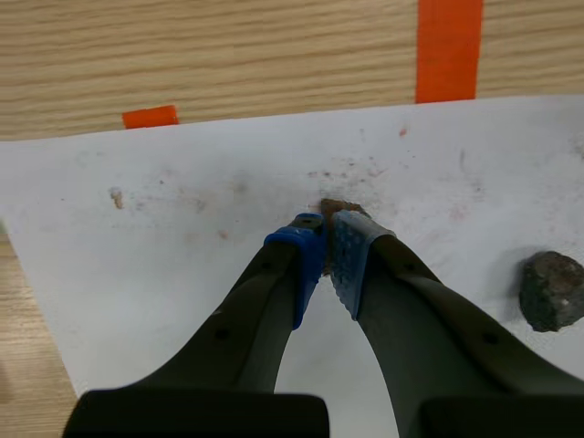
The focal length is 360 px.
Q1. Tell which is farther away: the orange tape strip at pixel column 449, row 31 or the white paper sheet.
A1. Looks like the white paper sheet.

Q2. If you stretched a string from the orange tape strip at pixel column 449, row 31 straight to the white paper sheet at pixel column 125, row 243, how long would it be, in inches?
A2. roughly 5.6 in

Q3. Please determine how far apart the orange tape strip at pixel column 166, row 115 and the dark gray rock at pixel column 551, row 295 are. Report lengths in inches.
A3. Roughly 6.1 in in a straight line.

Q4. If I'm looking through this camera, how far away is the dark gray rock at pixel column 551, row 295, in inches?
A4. About 5.2 in from the camera.

